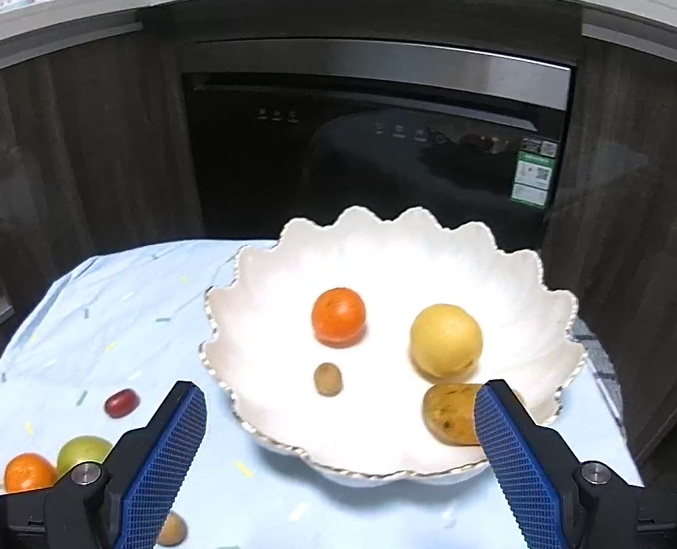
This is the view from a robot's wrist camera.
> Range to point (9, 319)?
The depth is 0.509 m.
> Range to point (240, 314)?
The depth is 0.338 m.
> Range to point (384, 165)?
The depth is 0.554 m.
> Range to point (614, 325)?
The depth is 0.502 m.
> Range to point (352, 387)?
The depth is 0.322 m.
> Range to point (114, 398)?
The depth is 0.298 m.
